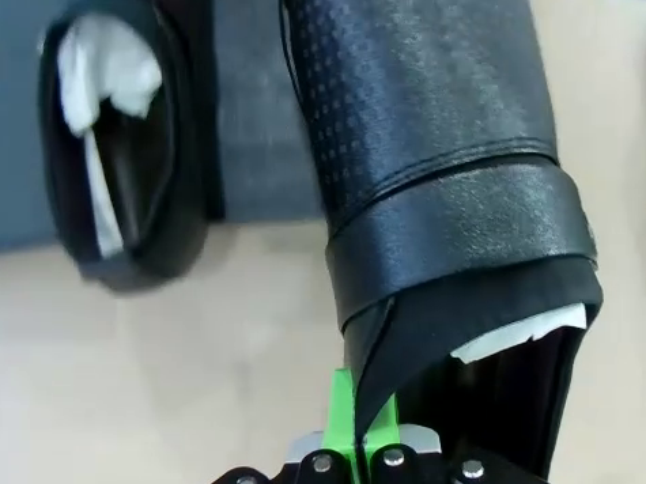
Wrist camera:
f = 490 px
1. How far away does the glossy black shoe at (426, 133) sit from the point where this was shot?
105 mm
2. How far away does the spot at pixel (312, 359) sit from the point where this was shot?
337 mm
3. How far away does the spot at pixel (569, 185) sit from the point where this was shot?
107 mm
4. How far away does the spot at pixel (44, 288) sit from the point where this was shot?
340 mm
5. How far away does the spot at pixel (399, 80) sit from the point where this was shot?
109 mm
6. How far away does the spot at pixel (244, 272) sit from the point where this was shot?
343 mm
